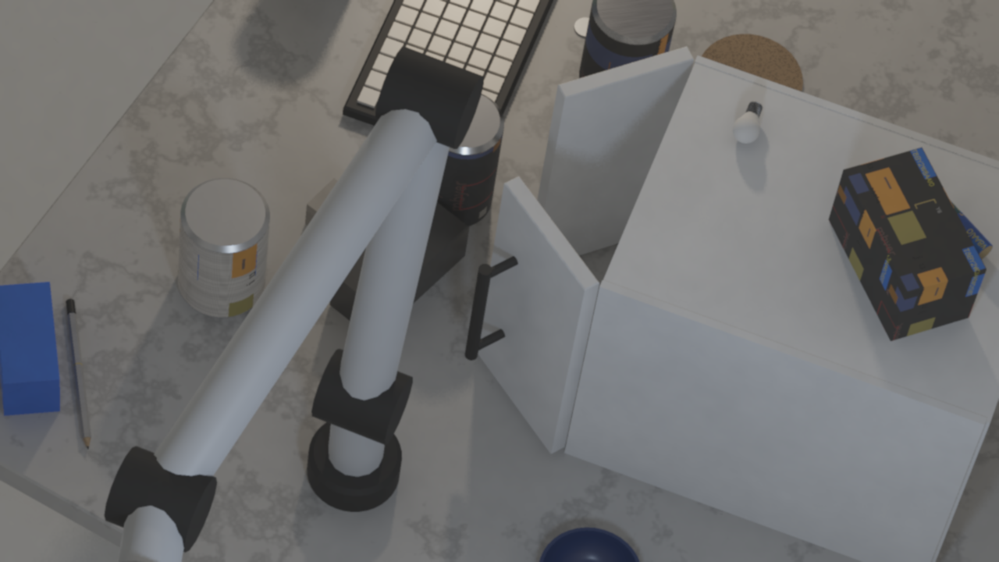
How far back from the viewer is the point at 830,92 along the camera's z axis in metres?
3.439

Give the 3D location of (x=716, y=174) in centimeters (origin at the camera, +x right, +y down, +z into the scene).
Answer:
(17.3, -8.5, 306.4)

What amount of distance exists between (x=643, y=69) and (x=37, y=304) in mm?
538

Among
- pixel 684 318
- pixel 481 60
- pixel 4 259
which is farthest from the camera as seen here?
pixel 4 259

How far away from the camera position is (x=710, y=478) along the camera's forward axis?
3168mm

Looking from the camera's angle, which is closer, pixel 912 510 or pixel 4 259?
pixel 912 510

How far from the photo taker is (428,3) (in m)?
3.430

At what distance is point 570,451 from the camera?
10.537 ft

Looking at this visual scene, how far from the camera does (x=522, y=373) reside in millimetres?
3188

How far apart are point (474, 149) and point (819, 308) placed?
14.67 inches

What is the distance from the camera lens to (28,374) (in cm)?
315.0

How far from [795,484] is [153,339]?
0.554m

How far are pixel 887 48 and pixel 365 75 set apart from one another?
0.475 m

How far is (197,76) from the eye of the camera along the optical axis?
3.386 m

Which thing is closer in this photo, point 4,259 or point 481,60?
point 481,60

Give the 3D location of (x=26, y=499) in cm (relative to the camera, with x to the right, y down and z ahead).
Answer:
(-48.2, 22.2, 392.7)

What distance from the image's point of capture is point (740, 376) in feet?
9.937
